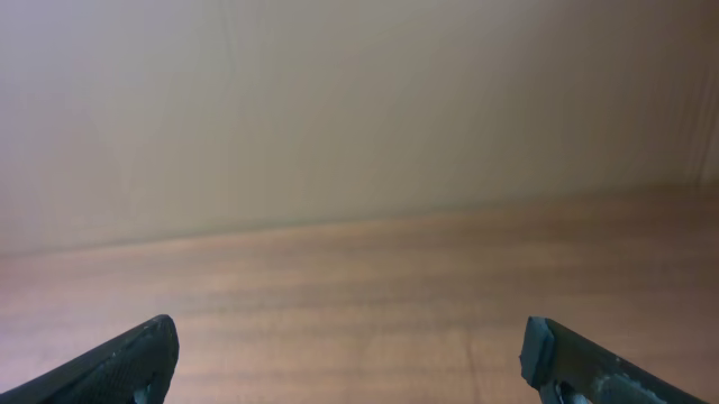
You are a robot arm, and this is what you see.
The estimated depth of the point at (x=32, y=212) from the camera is 0.698m.
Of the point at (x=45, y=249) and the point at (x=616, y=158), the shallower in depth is the point at (x=616, y=158).
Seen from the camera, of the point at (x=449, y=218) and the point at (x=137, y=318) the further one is the point at (x=449, y=218).
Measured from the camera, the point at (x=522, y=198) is 0.633m away.
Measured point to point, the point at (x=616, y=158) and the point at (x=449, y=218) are 0.292m apart.
